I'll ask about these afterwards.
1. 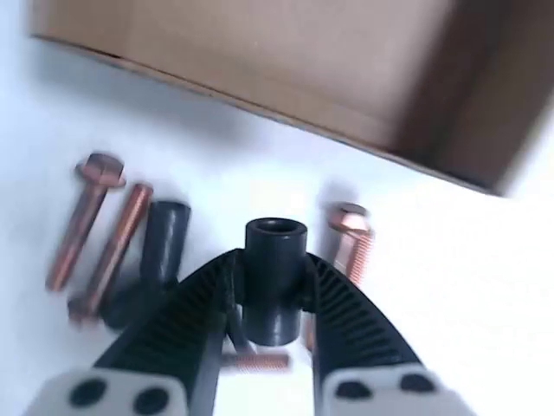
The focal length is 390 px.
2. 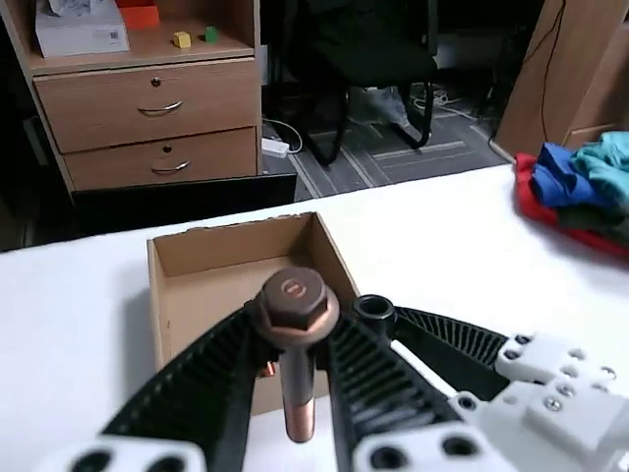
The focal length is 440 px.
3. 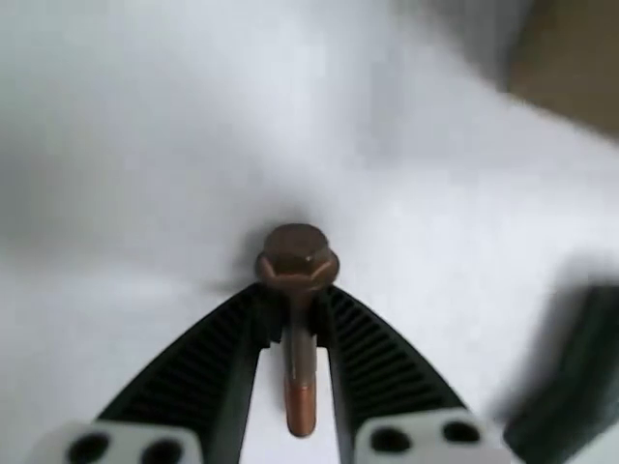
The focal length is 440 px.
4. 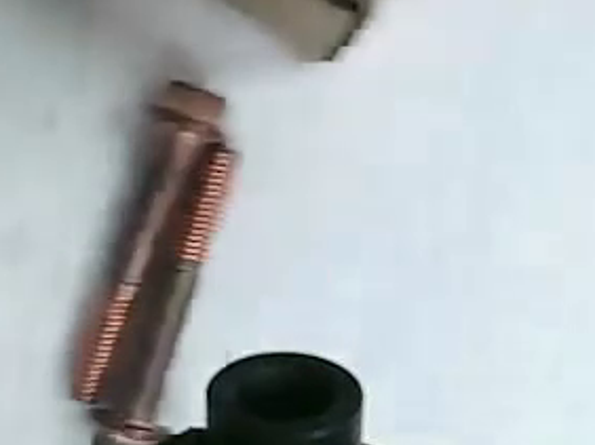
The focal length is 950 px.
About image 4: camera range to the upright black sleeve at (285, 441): 11.6 cm.
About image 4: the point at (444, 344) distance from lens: 22.5 cm.
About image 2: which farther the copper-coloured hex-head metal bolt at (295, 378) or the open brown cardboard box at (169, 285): The open brown cardboard box.
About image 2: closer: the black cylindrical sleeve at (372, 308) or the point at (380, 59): The black cylindrical sleeve at (372, 308).
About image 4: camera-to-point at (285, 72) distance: 21.9 cm.
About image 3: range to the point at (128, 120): 10.3 cm.
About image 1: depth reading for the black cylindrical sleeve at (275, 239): 12.0 cm.
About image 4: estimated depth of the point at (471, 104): 22.3 cm.
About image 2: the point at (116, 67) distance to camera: 101.9 cm.
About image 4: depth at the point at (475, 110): 22.4 cm.
